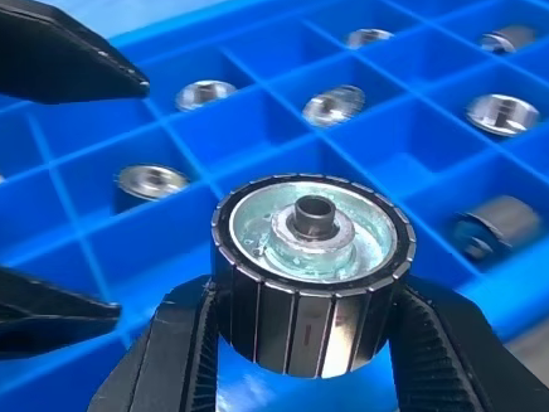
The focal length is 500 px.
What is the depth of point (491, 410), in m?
0.060
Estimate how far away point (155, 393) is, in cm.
6.4
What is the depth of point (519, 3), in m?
0.252
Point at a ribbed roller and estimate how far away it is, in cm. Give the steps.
Pixel: (314, 251)
Opposite edges: (214, 275), (403, 275)
Size in pixels = 403 - 214 = 189 px
Physical size ~ 3.3 cm
Distance = focal length * physical size / size in pixels = 500 * 3.3 / 189 = 8.7 cm
